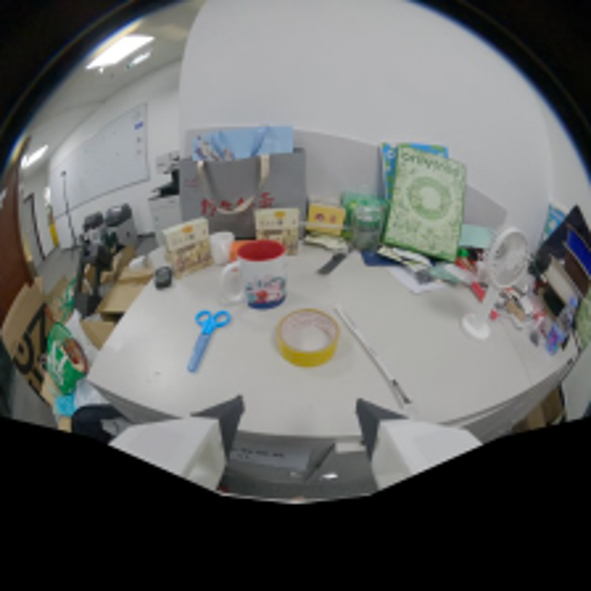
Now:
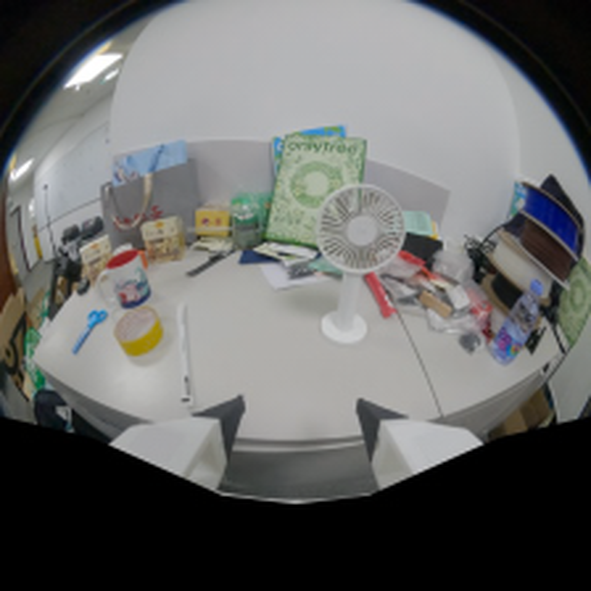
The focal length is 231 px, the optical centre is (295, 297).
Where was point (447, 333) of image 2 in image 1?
[523, 332]
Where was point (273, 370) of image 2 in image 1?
[450, 364]
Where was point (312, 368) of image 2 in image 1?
[471, 359]
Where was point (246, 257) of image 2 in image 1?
[368, 258]
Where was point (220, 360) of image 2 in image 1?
[409, 360]
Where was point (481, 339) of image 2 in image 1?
[540, 336]
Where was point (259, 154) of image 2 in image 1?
[368, 157]
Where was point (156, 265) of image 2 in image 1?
hidden
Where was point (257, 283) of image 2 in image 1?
[395, 286]
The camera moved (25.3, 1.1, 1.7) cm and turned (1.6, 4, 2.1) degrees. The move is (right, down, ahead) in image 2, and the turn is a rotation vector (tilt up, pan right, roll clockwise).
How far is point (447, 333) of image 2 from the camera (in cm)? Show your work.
Match in image 1: (523, 332)
Lens distortion: too large to triangulate
Depth by eye ≈ 33.6 cm
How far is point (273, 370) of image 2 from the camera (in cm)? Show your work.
Match in image 1: (450, 364)
Lens distortion: too large to triangulate
Depth by eye ≈ 28.5 cm
